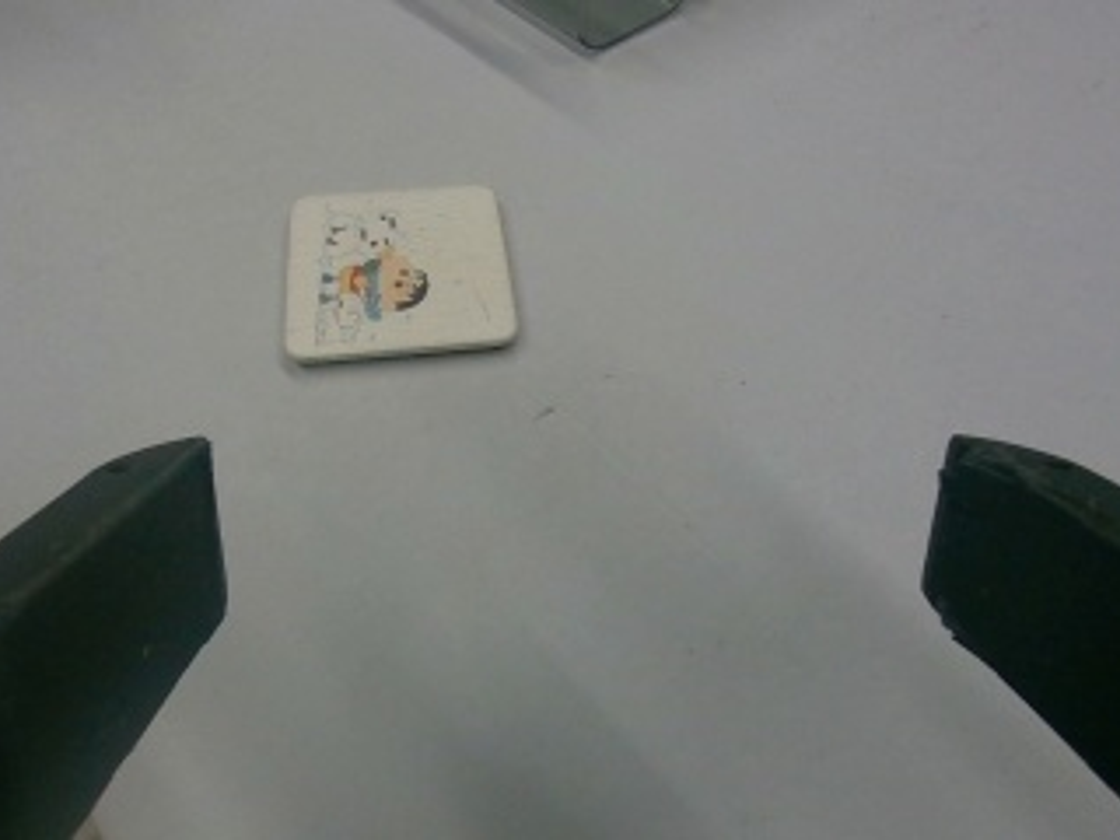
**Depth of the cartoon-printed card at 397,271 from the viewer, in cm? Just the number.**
20.0

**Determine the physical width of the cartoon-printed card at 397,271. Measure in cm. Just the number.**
5.7

